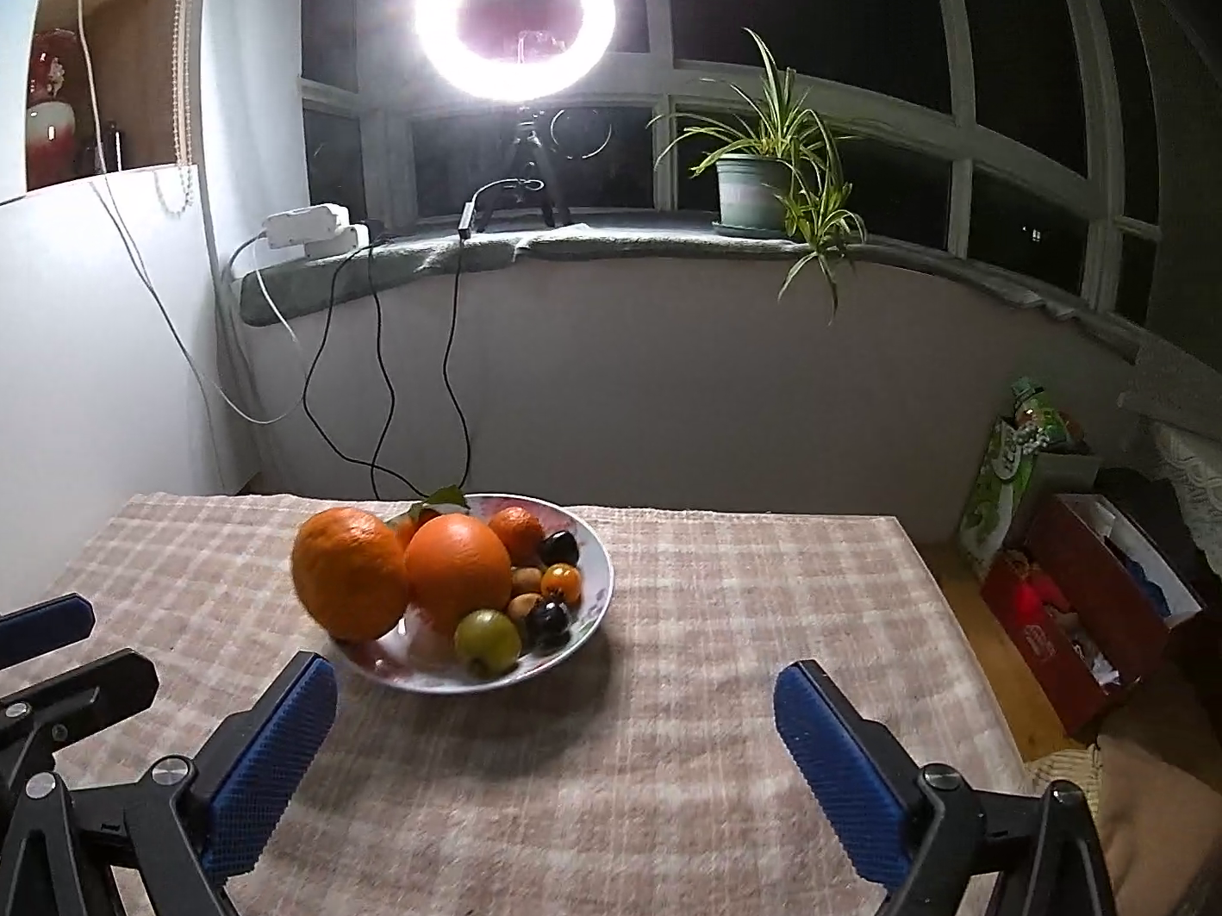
measured depth of the white plate at x=411, y=659: 28 cm
which nearer the green fruit at x=488, y=640 vs the dark round fruit at x=559, y=546: the green fruit
the green fruit at x=488, y=640 real width: 3 cm
